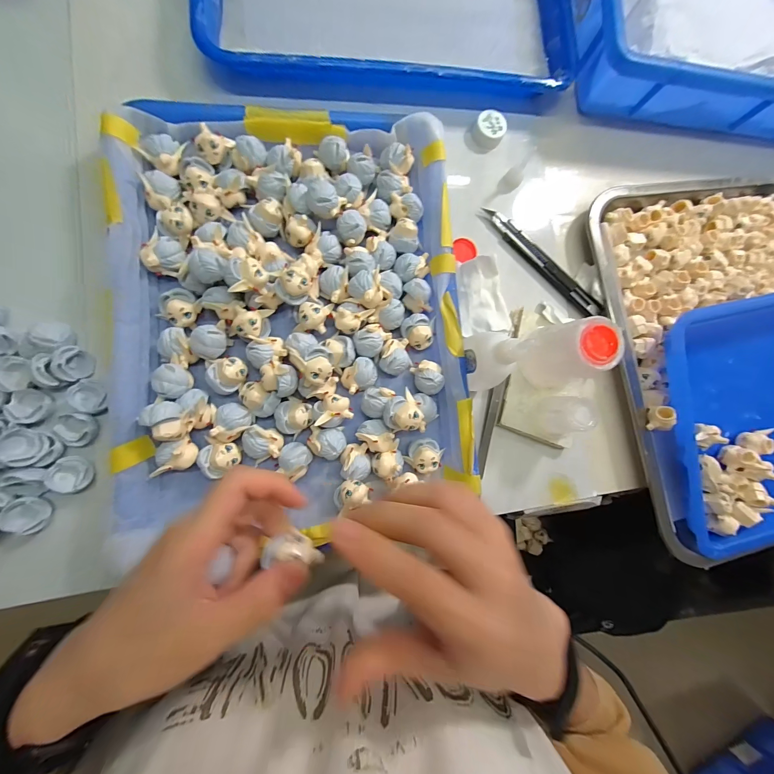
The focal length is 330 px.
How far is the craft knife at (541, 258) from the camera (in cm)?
30.8
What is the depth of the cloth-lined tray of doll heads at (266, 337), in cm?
25.4
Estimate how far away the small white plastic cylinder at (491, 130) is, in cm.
31.0
